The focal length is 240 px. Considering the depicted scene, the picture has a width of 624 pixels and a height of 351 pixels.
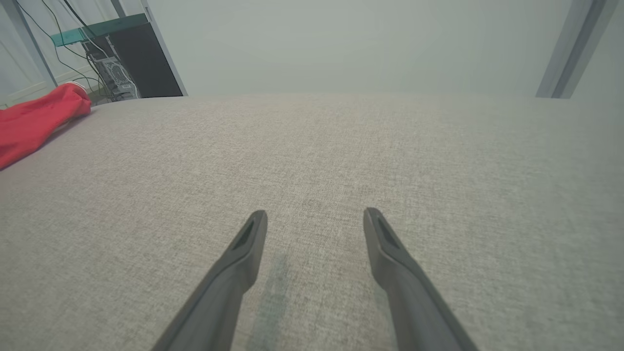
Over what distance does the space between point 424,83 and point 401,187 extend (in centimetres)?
48.9

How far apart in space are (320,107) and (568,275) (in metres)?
0.232

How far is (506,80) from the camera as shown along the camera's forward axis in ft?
1.596

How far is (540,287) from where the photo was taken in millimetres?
94

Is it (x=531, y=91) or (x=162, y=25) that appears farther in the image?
(x=162, y=25)

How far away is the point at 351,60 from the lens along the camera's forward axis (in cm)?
56.7

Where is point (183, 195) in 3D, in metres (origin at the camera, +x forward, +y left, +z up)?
(0.171, 0.092, -0.015)

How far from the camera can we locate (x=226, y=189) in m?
0.170

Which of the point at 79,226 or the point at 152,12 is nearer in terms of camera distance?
the point at 79,226

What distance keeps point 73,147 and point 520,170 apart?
0.448 meters

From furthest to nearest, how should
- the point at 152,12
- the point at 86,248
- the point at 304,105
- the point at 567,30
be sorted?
the point at 152,12 → the point at 567,30 → the point at 304,105 → the point at 86,248

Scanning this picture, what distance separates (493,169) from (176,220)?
0.670ft

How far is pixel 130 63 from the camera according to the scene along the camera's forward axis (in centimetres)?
101.8

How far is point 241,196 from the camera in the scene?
162mm

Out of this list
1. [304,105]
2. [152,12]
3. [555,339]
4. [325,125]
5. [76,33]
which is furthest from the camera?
[76,33]

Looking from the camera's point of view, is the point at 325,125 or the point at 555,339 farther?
the point at 325,125

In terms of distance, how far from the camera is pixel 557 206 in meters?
0.124

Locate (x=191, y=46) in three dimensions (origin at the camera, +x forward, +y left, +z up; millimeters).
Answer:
(689, 349, 371)

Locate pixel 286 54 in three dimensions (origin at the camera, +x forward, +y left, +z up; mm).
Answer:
(611, 64, 305)

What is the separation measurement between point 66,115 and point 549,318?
0.543 meters

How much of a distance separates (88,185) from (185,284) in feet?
0.551

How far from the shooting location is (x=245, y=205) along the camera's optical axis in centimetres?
15.4

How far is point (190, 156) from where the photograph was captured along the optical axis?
0.216m
